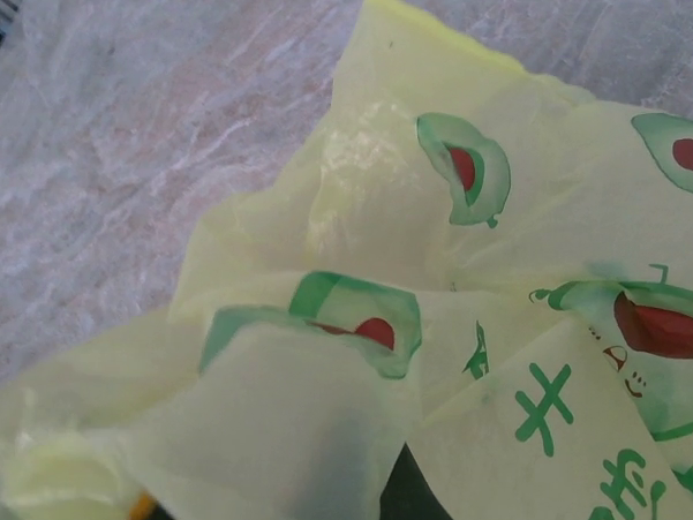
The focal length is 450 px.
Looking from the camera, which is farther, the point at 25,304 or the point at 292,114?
the point at 25,304

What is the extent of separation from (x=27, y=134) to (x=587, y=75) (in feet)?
1.94

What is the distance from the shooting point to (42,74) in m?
0.57

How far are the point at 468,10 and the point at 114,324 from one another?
377 mm

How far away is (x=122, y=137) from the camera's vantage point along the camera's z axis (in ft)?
1.50

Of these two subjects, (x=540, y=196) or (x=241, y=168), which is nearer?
(x=540, y=196)

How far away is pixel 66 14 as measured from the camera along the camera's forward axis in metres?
0.59

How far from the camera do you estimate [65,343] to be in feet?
1.30

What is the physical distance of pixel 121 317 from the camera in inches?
14.91

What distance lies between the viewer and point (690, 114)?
0.25 metres

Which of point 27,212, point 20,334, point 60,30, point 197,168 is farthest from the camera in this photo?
point 60,30

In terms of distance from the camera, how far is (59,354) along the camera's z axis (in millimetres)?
387

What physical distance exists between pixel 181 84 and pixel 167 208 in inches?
5.38

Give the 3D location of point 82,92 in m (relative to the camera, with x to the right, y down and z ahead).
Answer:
(-0.301, -0.191, 0.516)

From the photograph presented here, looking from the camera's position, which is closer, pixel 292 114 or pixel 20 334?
pixel 292 114

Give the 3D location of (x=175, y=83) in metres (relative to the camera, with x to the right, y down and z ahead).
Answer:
(-0.170, -0.176, 0.451)

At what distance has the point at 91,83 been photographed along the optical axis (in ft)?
1.69

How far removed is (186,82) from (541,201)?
0.37 meters

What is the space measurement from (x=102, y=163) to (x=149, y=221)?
4.40 inches

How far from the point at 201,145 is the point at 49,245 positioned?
7.59 inches

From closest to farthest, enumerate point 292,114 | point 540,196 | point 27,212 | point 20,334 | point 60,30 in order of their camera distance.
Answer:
point 540,196
point 292,114
point 20,334
point 27,212
point 60,30

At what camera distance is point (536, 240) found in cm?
20.8

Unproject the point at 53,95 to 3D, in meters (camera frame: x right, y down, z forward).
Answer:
(-0.350, -0.197, 0.540)
